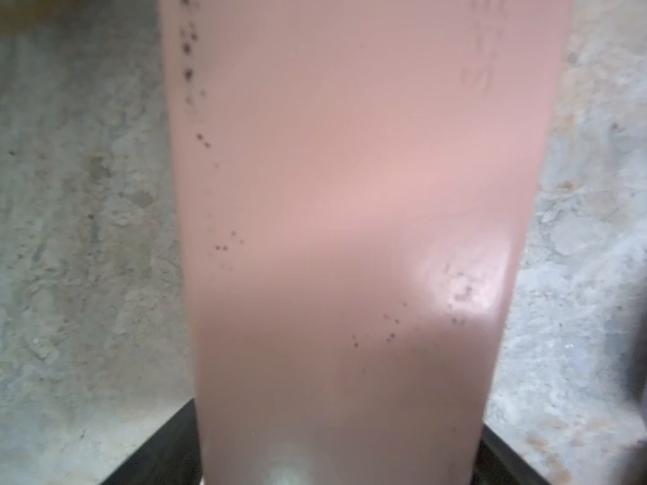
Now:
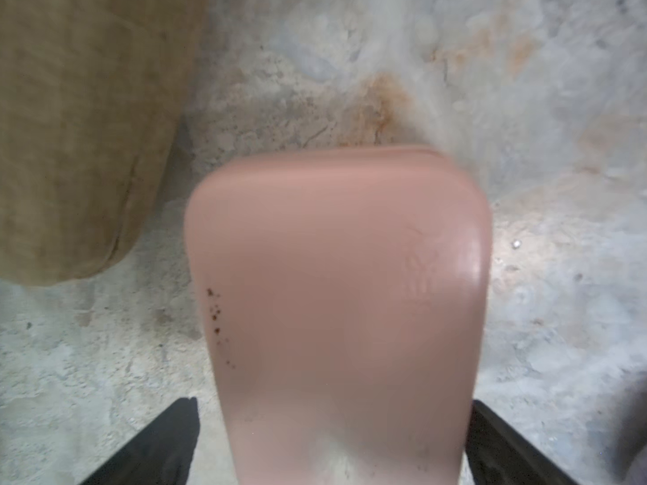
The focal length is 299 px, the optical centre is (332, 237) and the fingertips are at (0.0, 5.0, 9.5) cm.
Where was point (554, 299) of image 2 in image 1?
[586, 156]
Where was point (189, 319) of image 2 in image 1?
[137, 174]
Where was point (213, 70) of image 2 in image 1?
out of view
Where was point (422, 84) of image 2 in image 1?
out of view
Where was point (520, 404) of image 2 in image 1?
[538, 300]
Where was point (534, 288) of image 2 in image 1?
[567, 139]
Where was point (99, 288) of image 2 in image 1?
[4, 118]
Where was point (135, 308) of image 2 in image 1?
[57, 154]
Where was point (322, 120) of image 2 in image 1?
out of view
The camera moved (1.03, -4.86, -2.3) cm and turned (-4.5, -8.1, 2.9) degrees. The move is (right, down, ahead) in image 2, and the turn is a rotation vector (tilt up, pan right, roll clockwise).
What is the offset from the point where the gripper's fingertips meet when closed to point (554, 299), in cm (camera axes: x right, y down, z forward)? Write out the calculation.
Match in image 1: (586, 156)
Lens distortion: small
Corrected for the turn = (586, 156) rotated by (4.5, 8.1, -2.9) degrees = (673, 99)
Shift in y = 99 − 299 = -200 px
Pixels from centre = 99 − 237 = -138 px
Depth = (focal length × move down − pixels from centre × move ahead) ÷ shift = (299 × (-4.86) − (-138) × (-2.3)) ÷ (-200) = (-1453.14 − 317.4) ÷ (-200) = -1770.54 ÷ (-200) = 8.9 cm
Right of the camera = (x − centre x) × depth ÷ focal length = (554 − 332) × 8.9 ÷ 299 = 6.6 cm
Down from the camera = (y − centre y) × depth ÷ focal length = (299 − 237) × 8.9 ÷ 299 = 1.8 cm
Offset = (right, down, depth) − fingertips = (6.6, 1.8, 8.9) − (0.0, 5.0, 9.5) = (6.6, -3.2, -0.6) cm
Between the fingers? no
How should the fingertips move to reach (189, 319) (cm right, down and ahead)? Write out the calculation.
Match in image 1: (137, 174)
Lens distortion: small
Corrected for the turn = (137, 174) rotated by (4.5, 8.1, -2.9) degrees = (186, 163)
Shift in y = 163 − 319 = -156 px
Pixels from centre = 163 − 237 = -74 px
Depth = (focal length × move down − pixels from centre × move ahead) ÷ shift = (299 × (-4.86) − (-74) × (-2.3)) ÷ (-156) = (-1453.14 − 170.2) ÷ (-156) = -1623.34 ÷ (-156) = 10.4 cm
Right of the camera ≈ -4.9 cm
Down from the camera ≈ 2.7 cm
Offset = (right, down, depth) − fingertips = (-4.9, 2.7, 10.4) − (0.0, 5.0, 9.5) = (-4.9, -2.3, 0.9) cm
Between the fingers? no
